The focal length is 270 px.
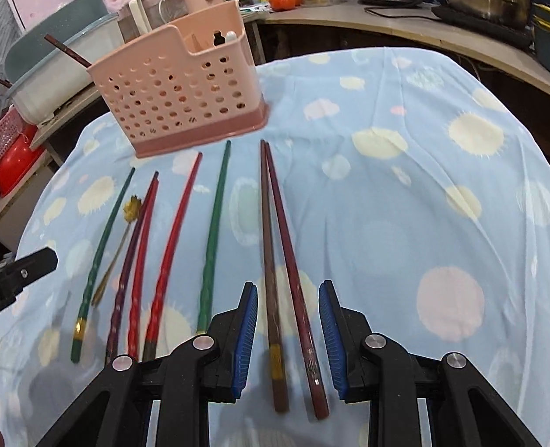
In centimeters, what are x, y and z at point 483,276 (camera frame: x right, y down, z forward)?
(13.2, 3.4, 13.4)

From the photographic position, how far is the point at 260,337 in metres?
0.154

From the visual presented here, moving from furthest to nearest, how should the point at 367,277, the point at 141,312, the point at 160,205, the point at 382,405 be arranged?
the point at 160,205
the point at 141,312
the point at 367,277
the point at 382,405

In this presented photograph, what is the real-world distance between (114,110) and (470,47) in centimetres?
60.6

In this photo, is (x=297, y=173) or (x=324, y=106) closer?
(x=297, y=173)

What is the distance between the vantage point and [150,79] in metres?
0.237

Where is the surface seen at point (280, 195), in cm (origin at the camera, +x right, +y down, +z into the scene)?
(0.5, -2.3, 22.0)

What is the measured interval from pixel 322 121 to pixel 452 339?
0.237 metres

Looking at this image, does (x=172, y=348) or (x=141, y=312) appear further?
(x=141, y=312)

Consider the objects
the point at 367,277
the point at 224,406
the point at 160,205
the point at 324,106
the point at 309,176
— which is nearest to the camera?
the point at 224,406

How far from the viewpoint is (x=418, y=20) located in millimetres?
478

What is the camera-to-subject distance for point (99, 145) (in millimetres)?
400

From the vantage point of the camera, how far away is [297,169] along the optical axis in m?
0.234

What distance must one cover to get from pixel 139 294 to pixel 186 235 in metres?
0.064

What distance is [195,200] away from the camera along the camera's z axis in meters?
0.243

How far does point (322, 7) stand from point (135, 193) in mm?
890

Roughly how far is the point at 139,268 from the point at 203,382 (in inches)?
6.69

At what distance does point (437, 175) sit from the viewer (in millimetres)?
188

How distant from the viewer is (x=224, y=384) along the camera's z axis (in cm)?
6.5

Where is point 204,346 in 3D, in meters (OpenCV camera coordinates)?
(-0.022, 0.037, 0.075)

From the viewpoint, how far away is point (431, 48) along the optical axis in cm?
41.7

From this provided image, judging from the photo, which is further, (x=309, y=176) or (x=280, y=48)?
(x=280, y=48)

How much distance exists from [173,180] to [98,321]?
0.530 ft
